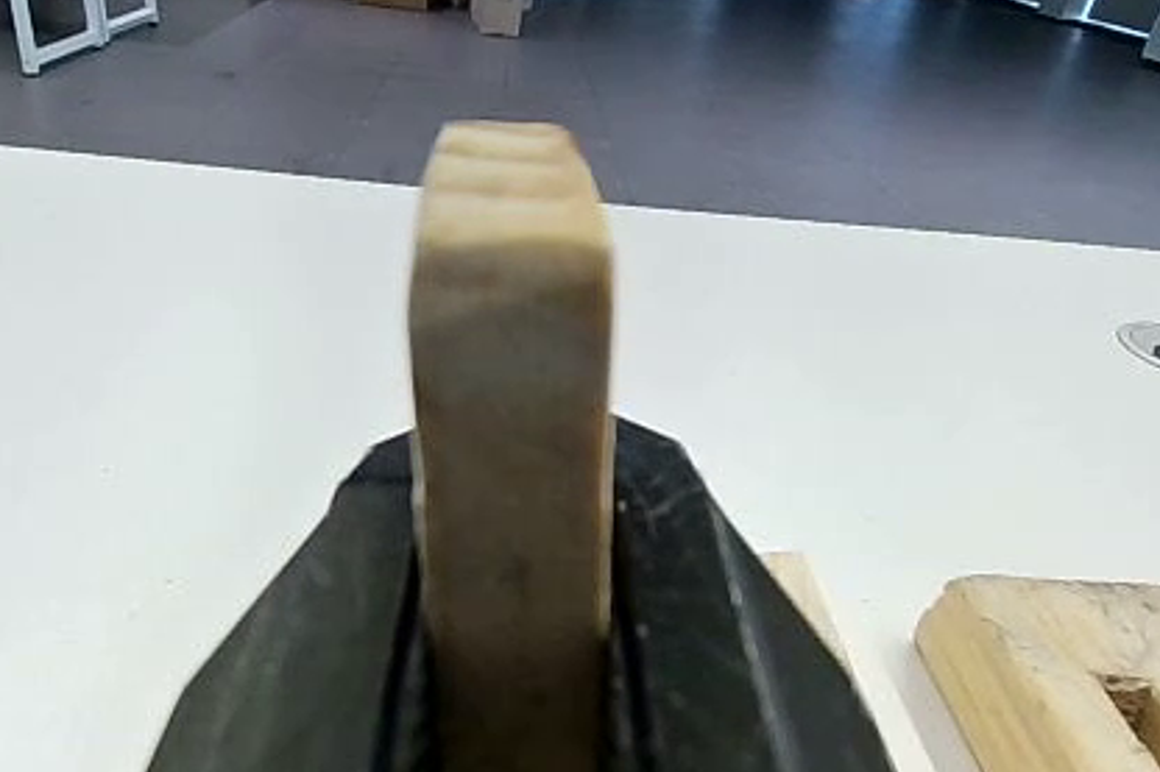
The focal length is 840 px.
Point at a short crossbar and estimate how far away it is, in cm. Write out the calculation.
Location: (511, 355)
Endpoints: (419, 571), (609, 571)
Size in the image = 609 - 419 = 190 px
Physical size ≈ 1.4 cm
Depth = focal length * physical size / size in the image = 840 * 1.4 / 190 = 6.2 cm
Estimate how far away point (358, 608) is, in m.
0.06
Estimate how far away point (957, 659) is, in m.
0.21
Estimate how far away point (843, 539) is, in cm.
27.0
